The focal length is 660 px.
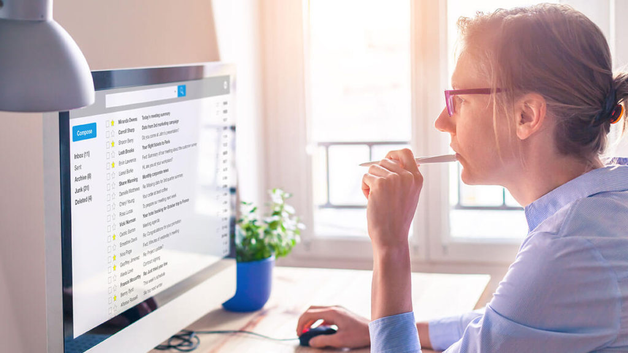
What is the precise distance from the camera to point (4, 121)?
1.11 meters

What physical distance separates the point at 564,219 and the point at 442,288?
2.92ft

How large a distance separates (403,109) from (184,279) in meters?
1.55

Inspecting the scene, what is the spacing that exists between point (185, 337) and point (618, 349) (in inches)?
34.7

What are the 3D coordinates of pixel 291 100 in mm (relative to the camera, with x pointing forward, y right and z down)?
(2719, -93, -316)

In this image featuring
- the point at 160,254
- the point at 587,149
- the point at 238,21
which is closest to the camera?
the point at 587,149

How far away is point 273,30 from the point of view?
8.86 feet

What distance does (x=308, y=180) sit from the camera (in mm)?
2750

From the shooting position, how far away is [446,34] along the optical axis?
2.53 meters

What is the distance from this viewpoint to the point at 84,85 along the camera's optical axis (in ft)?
2.30

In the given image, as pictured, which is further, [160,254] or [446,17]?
[446,17]

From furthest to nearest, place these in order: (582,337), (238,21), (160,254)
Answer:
(238,21) > (160,254) > (582,337)

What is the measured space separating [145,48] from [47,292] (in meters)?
0.83

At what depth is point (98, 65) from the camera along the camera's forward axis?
1.38 m

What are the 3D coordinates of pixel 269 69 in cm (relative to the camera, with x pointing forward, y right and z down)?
(273, -19, -45)

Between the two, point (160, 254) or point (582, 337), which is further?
point (160, 254)

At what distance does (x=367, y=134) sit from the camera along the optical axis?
8.93 ft

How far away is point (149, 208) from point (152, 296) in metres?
0.17

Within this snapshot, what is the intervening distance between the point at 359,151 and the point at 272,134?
1.24 ft

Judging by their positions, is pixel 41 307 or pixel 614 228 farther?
pixel 41 307

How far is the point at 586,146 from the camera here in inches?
39.7

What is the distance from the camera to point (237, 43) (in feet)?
7.91

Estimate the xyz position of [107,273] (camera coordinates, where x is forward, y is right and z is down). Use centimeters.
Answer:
(104, -33, 15)
